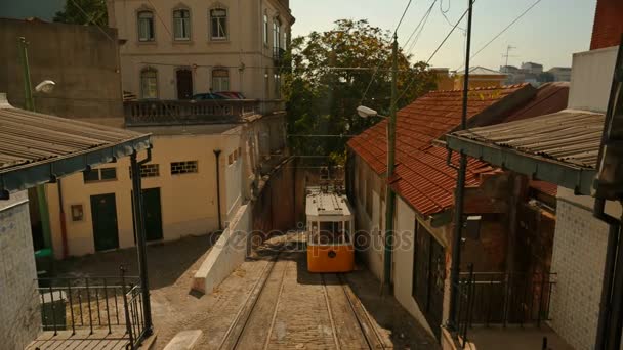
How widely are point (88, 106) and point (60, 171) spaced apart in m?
14.1

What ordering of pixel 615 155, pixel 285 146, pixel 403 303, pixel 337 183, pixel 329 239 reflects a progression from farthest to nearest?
1. pixel 285 146
2. pixel 337 183
3. pixel 329 239
4. pixel 403 303
5. pixel 615 155

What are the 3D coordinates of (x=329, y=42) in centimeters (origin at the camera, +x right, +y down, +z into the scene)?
(109, -808, 2773)

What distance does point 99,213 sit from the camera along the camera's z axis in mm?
15250

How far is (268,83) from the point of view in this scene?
33.0 meters

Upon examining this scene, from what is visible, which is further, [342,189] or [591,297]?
[342,189]

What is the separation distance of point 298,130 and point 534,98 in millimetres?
17687

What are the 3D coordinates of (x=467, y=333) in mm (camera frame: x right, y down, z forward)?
(2448, 2481, 7133)

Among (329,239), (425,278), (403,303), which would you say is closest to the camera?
(425,278)

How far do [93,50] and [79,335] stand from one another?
13480 mm

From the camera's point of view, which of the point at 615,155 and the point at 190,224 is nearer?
the point at 615,155

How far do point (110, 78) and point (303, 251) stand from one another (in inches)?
462

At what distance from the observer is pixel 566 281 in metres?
6.68

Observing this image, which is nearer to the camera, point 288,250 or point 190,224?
point 190,224

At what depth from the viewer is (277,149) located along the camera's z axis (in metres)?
35.2

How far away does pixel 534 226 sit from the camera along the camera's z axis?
7938mm

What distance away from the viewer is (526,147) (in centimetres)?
484

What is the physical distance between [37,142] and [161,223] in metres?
11.5

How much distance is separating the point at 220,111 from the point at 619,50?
58.1 ft

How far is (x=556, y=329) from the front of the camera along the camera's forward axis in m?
6.87

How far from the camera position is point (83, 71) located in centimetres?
1772

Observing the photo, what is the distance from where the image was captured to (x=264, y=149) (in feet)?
98.9

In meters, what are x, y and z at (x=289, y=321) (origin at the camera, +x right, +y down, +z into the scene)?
(-0.56, 3.71, 11.48)
